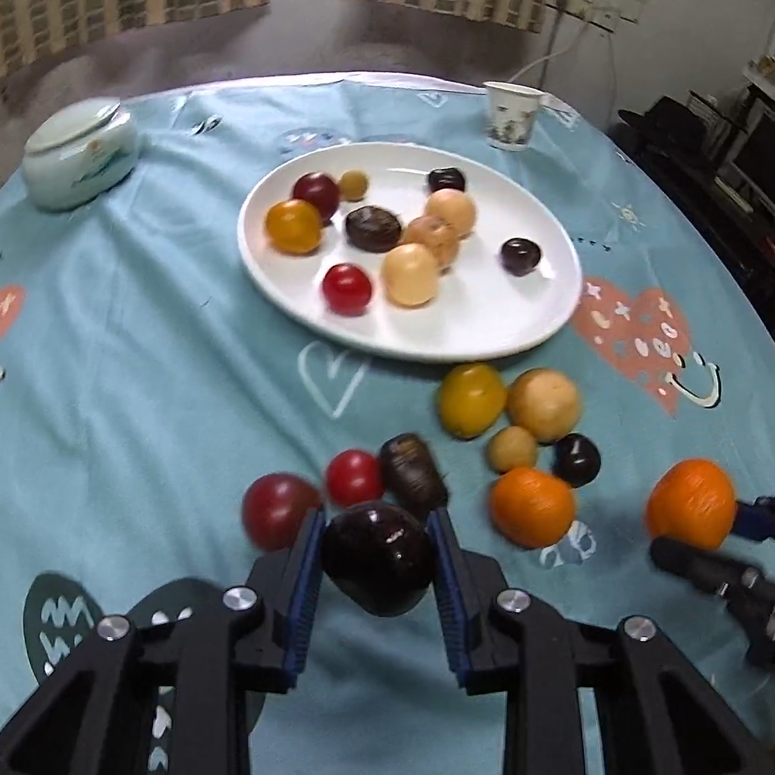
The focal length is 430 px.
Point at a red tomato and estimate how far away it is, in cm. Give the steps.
Pixel: (353, 476)
Edge pixels: (325, 483), (380, 470)
Span in pixels = √((380 - 325)² + (483 - 470)²) = 57 px
Actual span ≈ 2.7 cm
Depth = focal length × actual span / span in pixels = 430 × 2.7 / 57 = 20.4 cm
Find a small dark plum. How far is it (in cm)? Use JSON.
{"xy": [376, 551], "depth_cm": 10.4}
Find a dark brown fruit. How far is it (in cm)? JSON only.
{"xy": [372, 229], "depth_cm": 28.6}
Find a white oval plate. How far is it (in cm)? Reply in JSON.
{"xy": [484, 314], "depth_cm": 28.3}
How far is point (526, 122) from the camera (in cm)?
40.1
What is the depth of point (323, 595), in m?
0.190
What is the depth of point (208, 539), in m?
0.196
